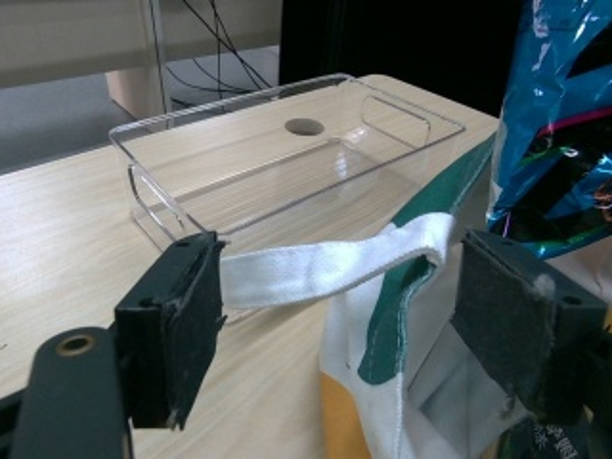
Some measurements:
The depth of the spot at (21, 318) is 26.5 cm.
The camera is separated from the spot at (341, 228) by 36.4 cm.
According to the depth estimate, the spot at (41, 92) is 201.5 cm from the camera.
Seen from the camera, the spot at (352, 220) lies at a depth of 37.4 cm.
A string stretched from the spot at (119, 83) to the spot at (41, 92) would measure 48.6 cm.
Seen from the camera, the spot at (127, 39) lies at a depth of 143.1 cm.
